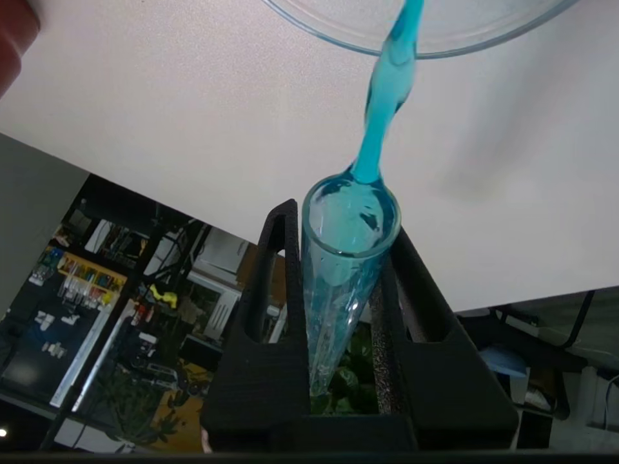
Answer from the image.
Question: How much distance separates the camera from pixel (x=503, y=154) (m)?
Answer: Pixel (x=503, y=154) lies at roughly 0.187 m from the camera.

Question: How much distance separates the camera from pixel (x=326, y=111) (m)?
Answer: Pixel (x=326, y=111) lies at roughly 0.206 m from the camera.

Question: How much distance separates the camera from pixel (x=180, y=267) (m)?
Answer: Pixel (x=180, y=267) lies at roughly 2.181 m from the camera.

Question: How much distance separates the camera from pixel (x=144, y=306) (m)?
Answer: Pixel (x=144, y=306) lies at roughly 2.097 m from the camera.

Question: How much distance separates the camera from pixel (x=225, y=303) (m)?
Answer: Pixel (x=225, y=303) lies at roughly 2.920 m from the camera.

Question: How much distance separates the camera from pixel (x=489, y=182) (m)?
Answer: Pixel (x=489, y=182) lies at roughly 0.209 m from the camera.

